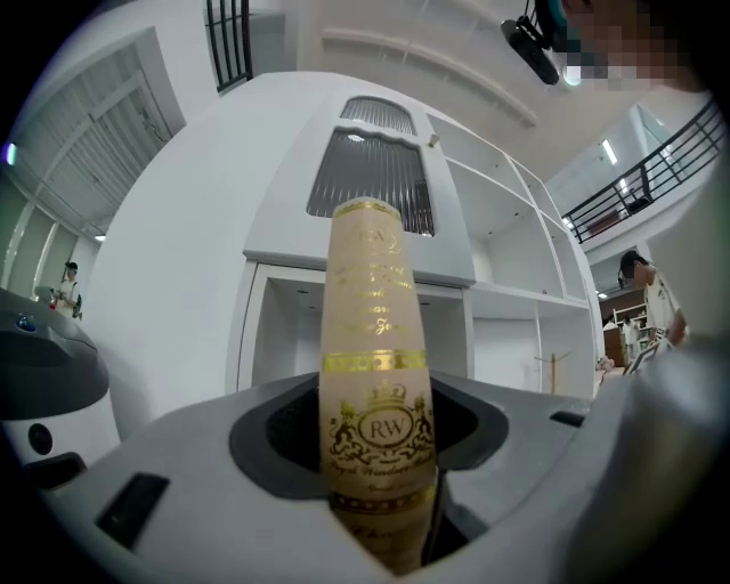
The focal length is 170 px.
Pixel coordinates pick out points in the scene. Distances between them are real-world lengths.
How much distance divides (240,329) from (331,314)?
142 millimetres

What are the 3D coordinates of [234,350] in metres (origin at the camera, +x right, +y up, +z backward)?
(-0.138, -0.063, -0.148)

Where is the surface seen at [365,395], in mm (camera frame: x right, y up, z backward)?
(-1, -43, -65)

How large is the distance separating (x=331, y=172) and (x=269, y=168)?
53.6 cm

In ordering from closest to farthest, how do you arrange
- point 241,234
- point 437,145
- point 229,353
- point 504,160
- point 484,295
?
point 229,353 < point 484,295 < point 437,145 < point 241,234 < point 504,160

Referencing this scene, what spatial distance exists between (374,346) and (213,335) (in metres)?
0.489

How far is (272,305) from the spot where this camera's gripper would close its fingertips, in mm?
161

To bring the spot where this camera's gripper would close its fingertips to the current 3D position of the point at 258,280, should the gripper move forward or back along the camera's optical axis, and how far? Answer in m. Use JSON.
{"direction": "forward", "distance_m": 0.065}

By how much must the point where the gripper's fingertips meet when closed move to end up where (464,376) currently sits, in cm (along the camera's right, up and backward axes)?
(12.2, -6.1, -8.7)

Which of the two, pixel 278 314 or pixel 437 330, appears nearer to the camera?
pixel 278 314

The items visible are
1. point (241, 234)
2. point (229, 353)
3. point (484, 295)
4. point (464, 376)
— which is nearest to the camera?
point (229, 353)

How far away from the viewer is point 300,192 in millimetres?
202

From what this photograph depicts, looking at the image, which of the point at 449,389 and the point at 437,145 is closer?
the point at 449,389

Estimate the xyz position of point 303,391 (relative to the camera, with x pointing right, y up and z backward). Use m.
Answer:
(-0.032, -0.052, -0.078)

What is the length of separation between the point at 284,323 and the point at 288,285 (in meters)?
0.099

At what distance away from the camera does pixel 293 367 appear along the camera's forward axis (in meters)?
0.361

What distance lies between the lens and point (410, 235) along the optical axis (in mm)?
213

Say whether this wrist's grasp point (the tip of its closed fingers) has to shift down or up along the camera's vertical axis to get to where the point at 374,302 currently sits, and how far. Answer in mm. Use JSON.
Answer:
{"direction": "up", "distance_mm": 48}

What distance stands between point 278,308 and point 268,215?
0.416ft

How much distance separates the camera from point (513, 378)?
488 mm

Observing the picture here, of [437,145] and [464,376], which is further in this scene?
[437,145]

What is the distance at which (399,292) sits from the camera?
0.273 ft

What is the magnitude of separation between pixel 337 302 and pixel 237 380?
0.159 meters

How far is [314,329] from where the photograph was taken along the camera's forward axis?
403mm

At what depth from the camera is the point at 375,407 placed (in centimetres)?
6.3

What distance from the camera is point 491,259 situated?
0.583 meters

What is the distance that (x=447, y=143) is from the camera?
1.643ft
